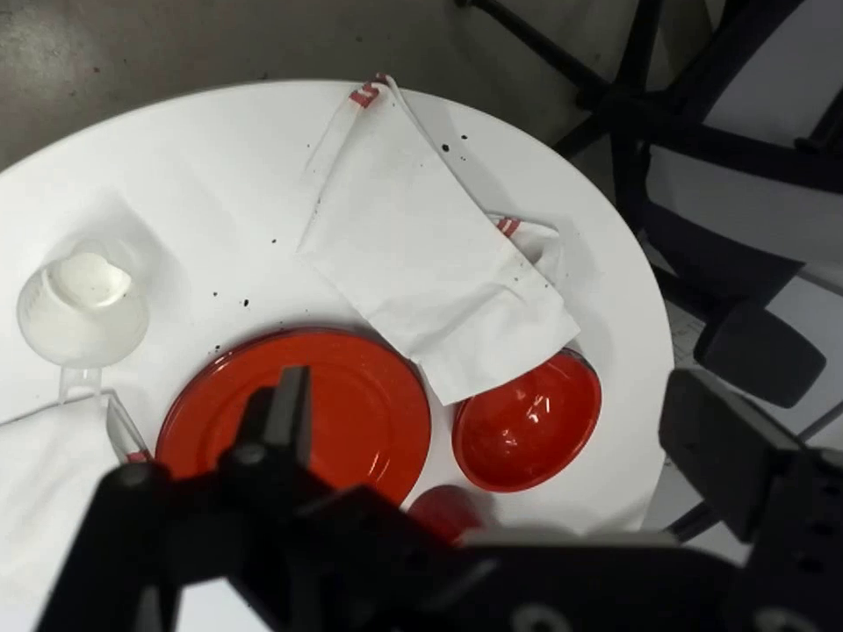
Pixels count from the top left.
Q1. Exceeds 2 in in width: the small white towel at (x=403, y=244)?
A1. Yes.

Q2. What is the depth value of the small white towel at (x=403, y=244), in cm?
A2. 53.8 cm.

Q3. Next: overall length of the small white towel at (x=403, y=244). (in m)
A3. 0.258 m.

